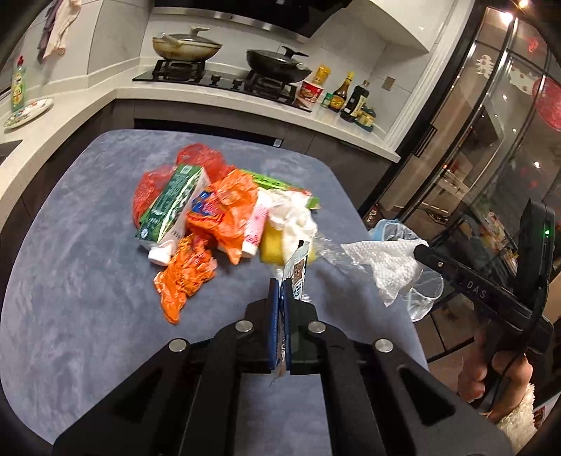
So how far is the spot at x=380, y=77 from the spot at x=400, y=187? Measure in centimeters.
roughly 141.9 cm

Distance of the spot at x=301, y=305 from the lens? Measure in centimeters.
roughly 9.9 cm

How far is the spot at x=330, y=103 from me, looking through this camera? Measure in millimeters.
roughly 1094 mm

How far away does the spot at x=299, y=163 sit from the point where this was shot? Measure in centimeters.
roughly 57.5 cm

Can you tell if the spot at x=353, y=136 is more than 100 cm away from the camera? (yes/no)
no

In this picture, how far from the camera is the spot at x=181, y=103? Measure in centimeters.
roughly 59.0 cm

